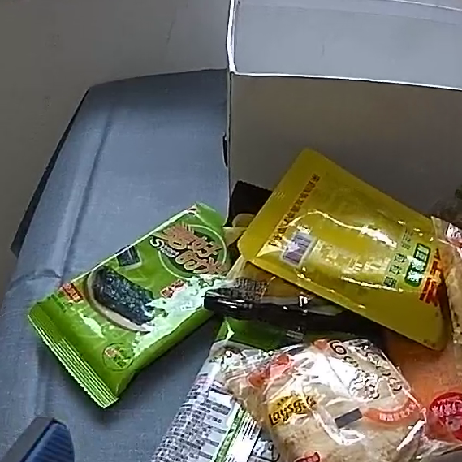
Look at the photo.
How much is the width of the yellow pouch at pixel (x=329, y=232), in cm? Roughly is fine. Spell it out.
Eleven centimetres.
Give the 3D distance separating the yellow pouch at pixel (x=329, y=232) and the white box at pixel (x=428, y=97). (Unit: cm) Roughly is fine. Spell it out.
Ten centimetres.
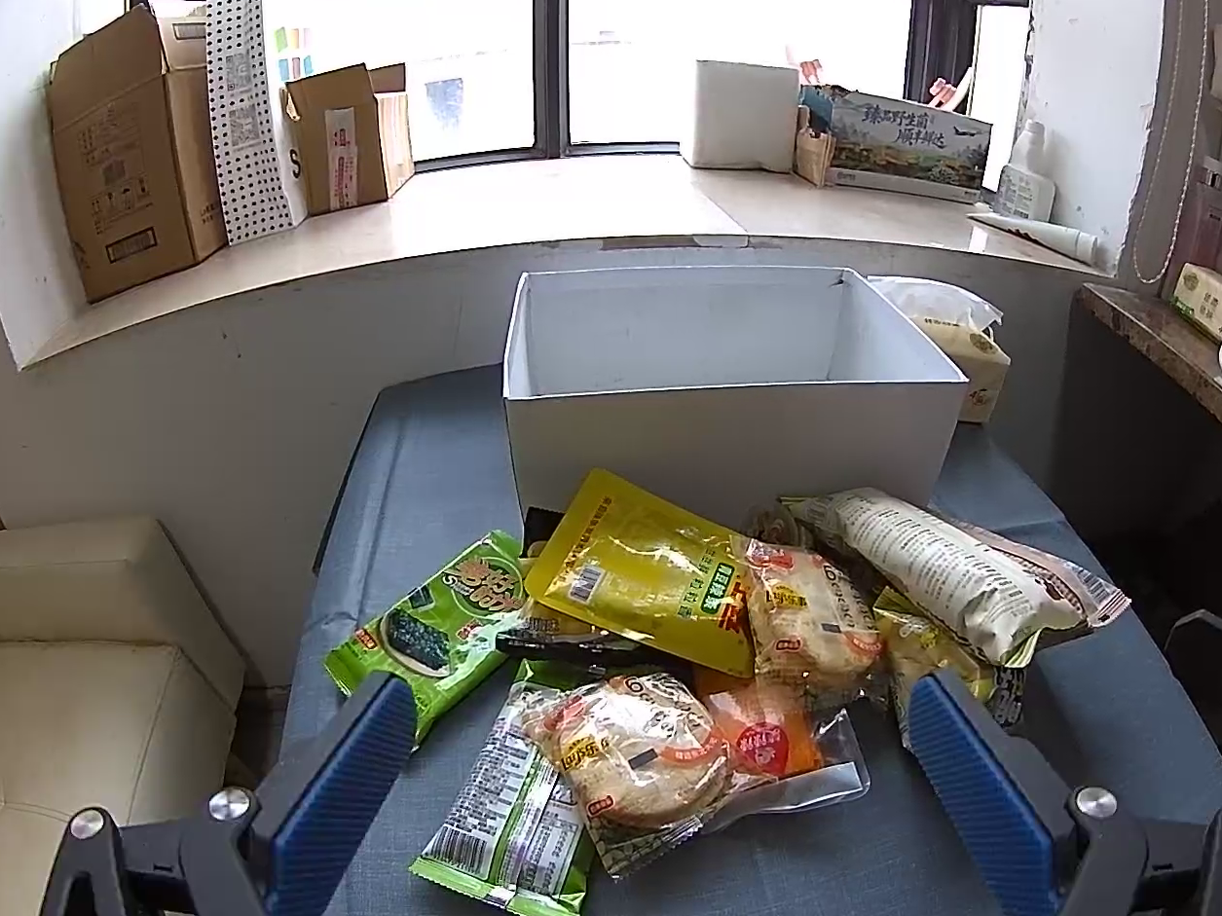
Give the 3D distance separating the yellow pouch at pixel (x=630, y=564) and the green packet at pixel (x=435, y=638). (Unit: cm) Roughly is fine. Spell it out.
Twelve centimetres.
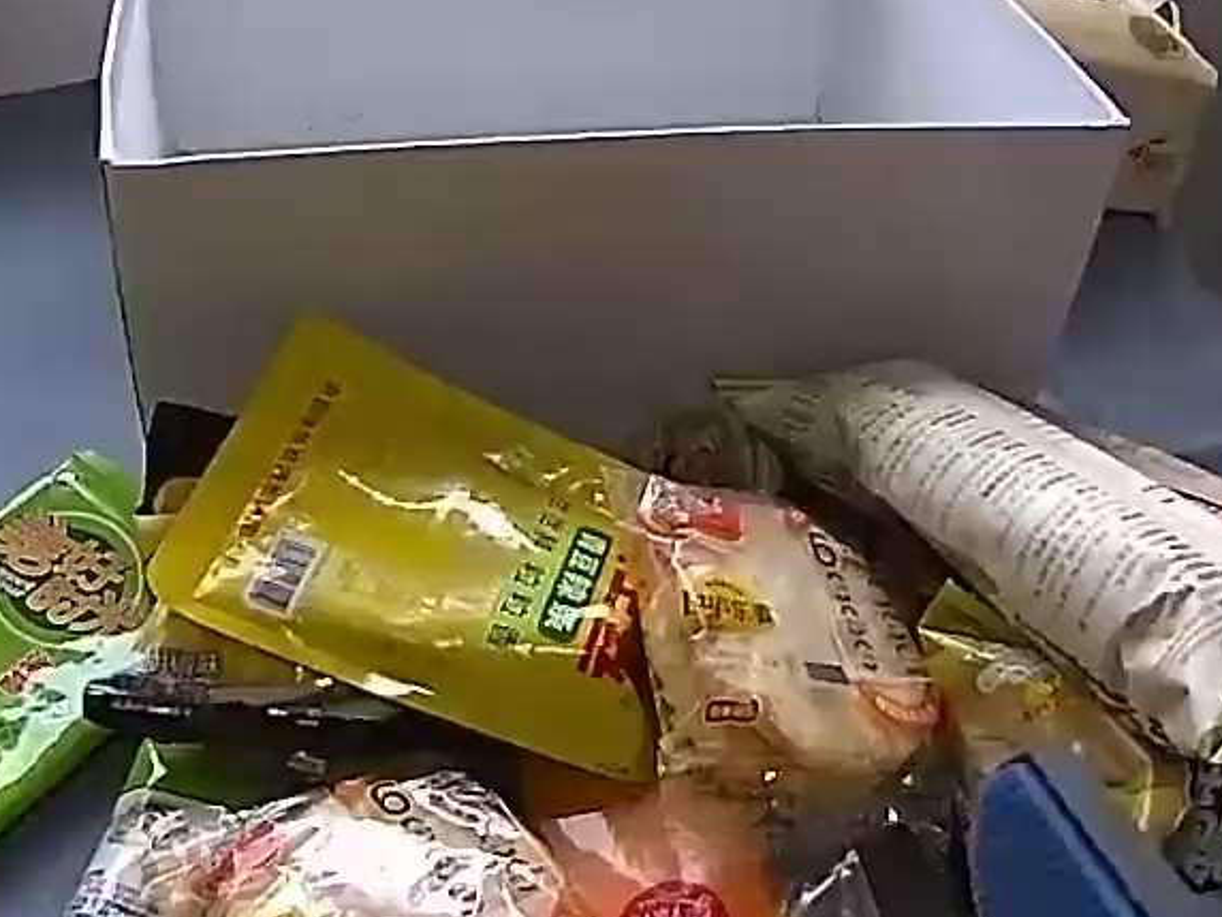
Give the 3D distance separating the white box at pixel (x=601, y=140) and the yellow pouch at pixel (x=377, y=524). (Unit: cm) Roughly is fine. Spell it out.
Eleven centimetres.
